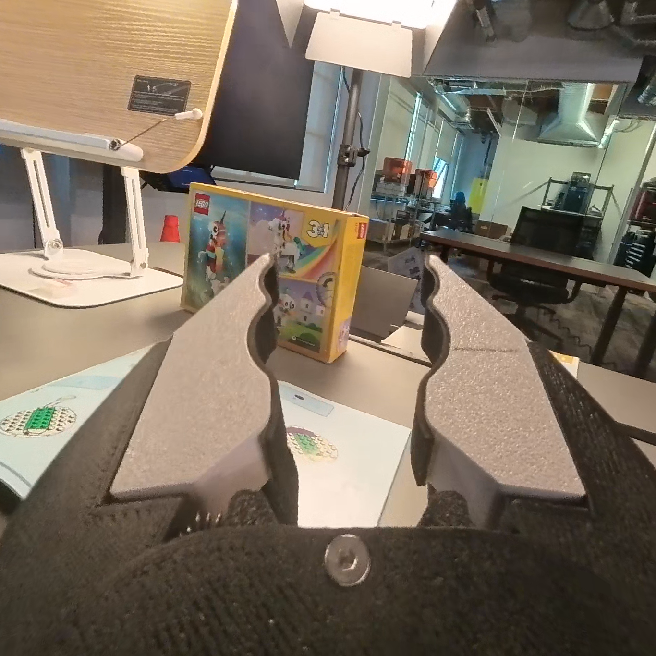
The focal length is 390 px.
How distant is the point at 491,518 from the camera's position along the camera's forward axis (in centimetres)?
6.7

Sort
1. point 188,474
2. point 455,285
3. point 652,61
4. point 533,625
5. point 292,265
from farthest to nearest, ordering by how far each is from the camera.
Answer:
point 652,61
point 292,265
point 455,285
point 188,474
point 533,625

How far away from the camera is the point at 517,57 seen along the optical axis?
399.1 centimetres

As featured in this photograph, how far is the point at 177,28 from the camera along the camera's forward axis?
40.1 centimetres

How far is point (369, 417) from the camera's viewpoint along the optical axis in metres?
0.302

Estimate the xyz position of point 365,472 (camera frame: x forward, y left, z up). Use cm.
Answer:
(24.5, -2.4, -8.7)

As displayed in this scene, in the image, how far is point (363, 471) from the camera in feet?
0.804

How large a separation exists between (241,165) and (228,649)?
6.876 feet

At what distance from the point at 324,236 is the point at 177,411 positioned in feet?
0.921

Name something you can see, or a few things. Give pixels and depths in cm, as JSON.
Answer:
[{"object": "yellow set box", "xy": [309, 268], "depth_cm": 35.7}, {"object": "open instruction booklet", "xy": [40, 424], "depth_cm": 22.1}]

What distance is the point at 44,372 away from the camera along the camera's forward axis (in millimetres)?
299

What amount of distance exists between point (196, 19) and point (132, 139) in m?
0.146

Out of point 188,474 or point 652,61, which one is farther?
point 652,61

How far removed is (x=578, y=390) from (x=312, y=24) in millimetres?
723

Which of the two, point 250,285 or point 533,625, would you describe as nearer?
point 533,625

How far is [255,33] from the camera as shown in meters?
1.682

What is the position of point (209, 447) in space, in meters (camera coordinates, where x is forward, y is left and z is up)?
(0.072, 0.021, -0.021)

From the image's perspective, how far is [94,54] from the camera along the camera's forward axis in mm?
425
